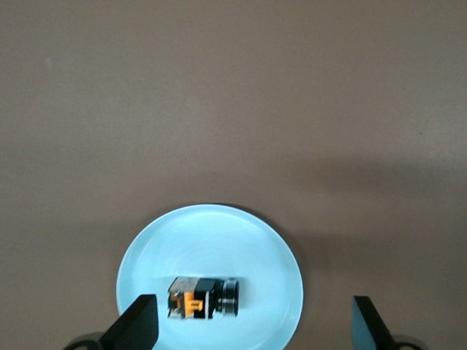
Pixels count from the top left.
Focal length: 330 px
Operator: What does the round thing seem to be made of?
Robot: It seems to be made of plastic.
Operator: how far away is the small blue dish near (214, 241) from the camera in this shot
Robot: 34 cm
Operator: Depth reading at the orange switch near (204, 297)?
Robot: 31 cm
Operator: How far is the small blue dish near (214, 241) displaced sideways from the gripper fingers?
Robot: Left: 5 cm
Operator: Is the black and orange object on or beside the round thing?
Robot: On it
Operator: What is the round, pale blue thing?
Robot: A plate
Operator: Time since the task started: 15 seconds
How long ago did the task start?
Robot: 15 seconds ago
